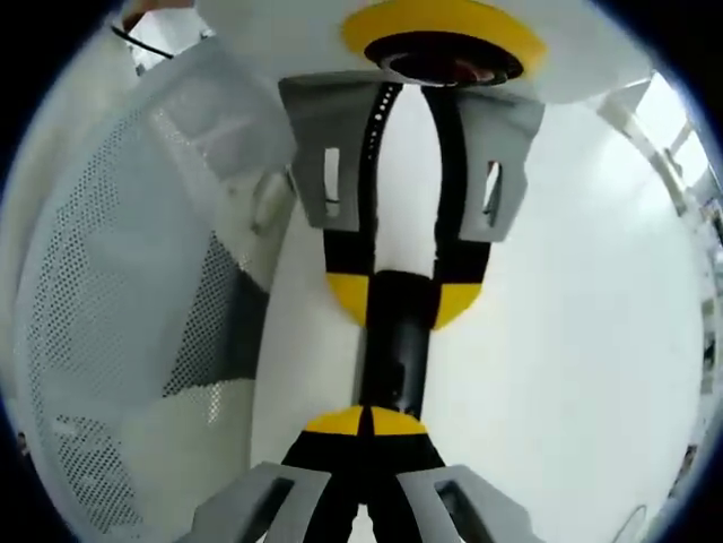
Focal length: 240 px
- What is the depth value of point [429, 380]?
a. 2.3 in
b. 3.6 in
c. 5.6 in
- c
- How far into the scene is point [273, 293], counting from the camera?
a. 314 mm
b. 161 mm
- b
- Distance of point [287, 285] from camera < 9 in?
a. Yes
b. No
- a
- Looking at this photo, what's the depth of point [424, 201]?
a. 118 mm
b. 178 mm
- b
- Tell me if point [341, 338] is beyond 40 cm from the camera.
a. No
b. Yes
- a
